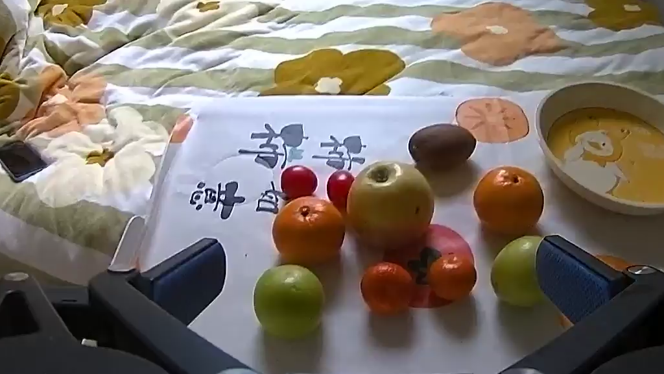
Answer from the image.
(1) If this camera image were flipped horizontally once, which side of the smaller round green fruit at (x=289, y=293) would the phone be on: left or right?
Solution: right
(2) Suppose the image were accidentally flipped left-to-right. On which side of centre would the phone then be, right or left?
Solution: right
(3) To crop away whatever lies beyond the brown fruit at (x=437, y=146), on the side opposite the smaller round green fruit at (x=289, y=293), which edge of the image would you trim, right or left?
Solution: right
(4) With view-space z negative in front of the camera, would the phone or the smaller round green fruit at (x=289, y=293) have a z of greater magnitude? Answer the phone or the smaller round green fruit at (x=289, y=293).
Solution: the phone
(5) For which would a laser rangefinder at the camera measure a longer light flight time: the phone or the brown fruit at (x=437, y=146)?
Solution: the phone
